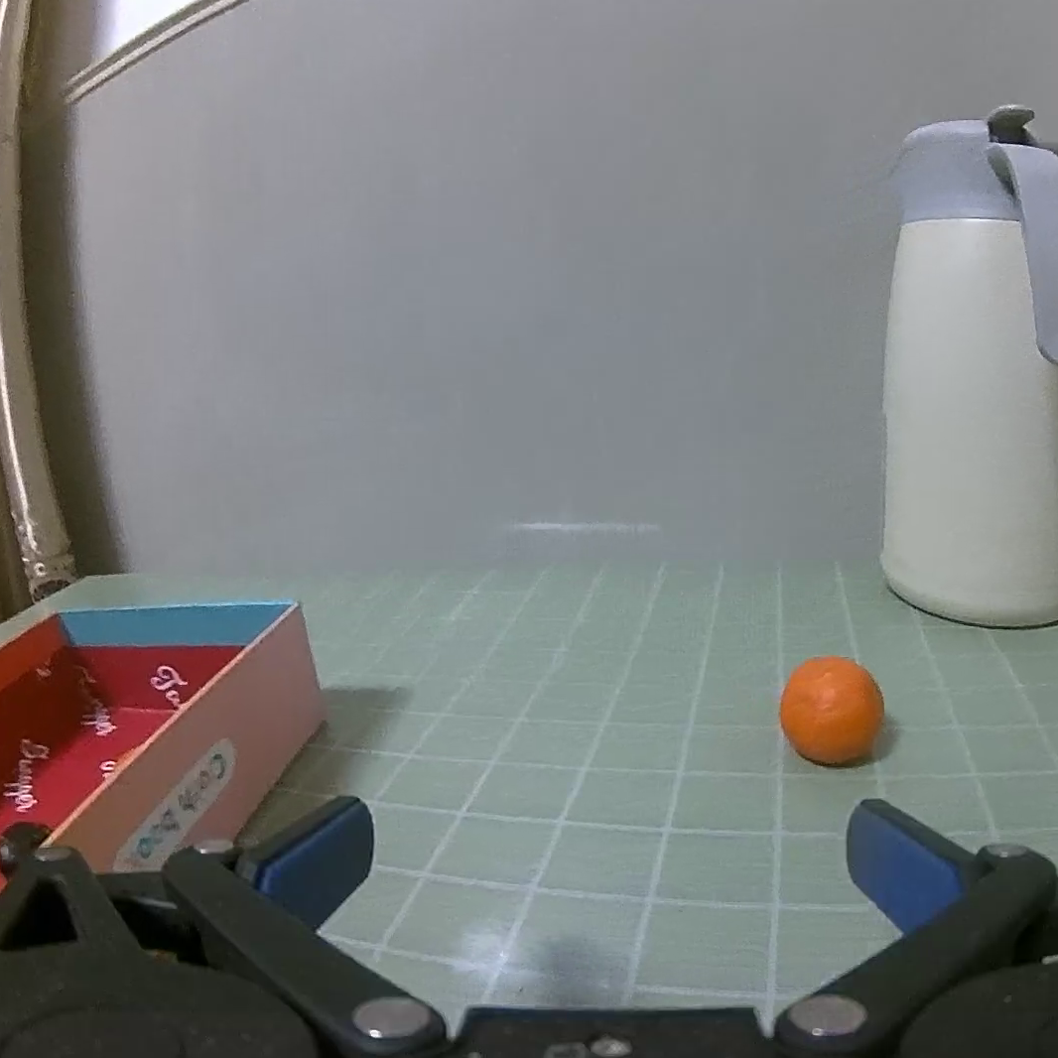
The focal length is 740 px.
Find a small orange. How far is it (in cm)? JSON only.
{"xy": [831, 707], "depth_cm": 25.6}
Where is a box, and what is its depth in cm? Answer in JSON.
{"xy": [136, 711], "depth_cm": 33.4}
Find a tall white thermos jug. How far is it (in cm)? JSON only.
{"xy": [991, 361], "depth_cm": 30.6}
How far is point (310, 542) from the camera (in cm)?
60.1
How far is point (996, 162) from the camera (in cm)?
26.3
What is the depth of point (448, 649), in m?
0.393
